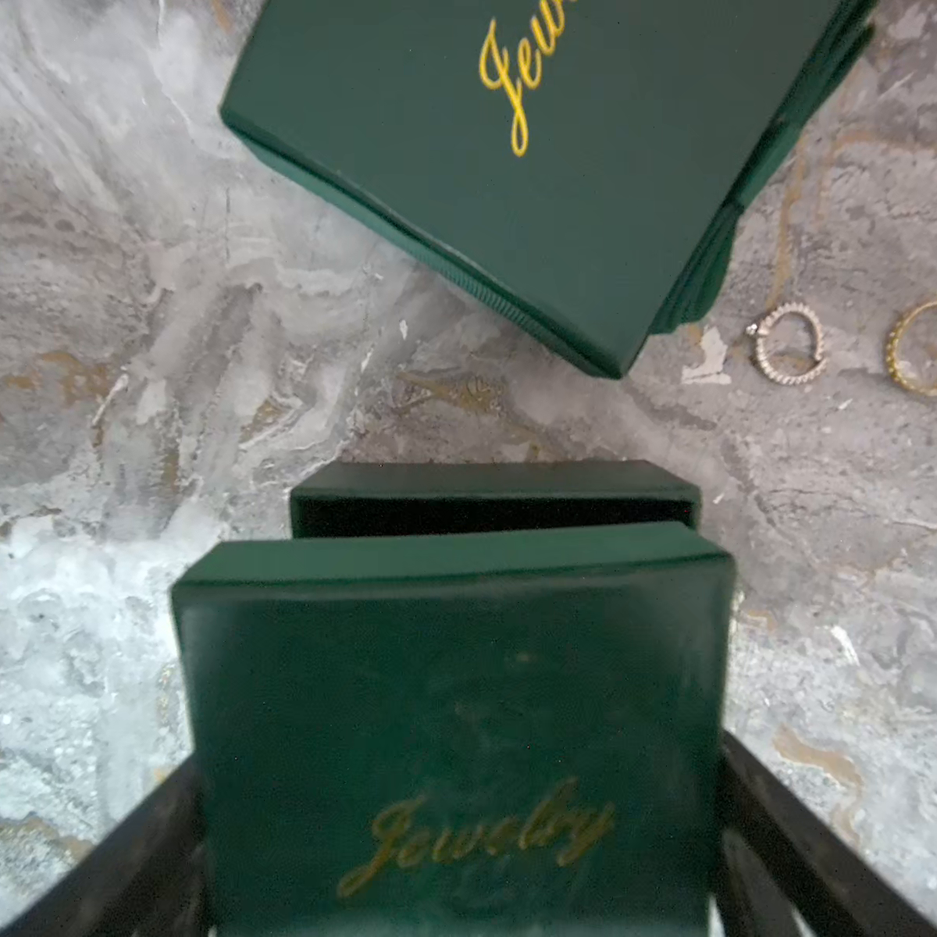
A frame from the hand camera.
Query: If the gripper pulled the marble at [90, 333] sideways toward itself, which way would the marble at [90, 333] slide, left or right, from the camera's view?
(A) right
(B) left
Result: A
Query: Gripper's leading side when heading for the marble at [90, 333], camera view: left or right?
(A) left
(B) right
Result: A
